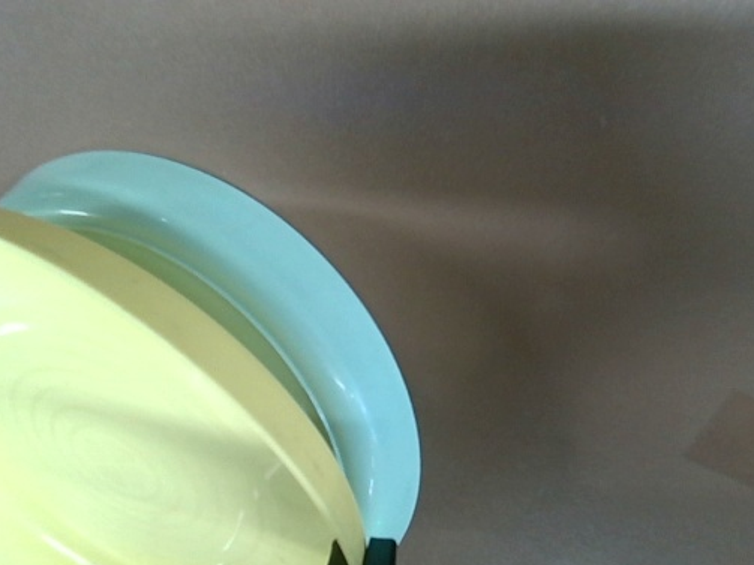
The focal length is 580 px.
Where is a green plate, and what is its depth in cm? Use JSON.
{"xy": [299, 322], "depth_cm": 14.8}
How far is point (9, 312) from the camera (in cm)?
14.8
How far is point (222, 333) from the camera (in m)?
0.120
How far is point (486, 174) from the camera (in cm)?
13.4
